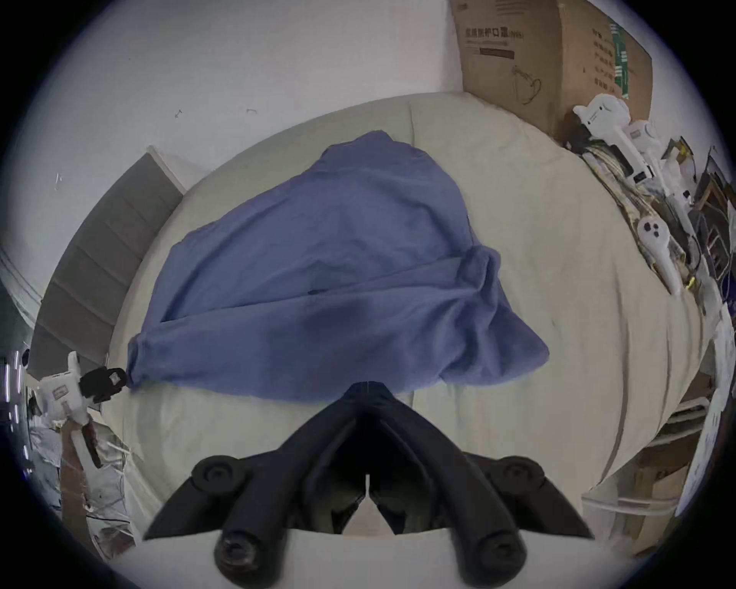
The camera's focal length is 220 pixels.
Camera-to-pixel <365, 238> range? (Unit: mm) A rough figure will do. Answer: approx. 241 mm
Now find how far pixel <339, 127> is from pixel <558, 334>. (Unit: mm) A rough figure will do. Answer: approx. 702 mm
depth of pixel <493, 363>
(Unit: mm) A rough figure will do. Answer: approx. 145 mm
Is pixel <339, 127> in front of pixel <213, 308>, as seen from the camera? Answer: no
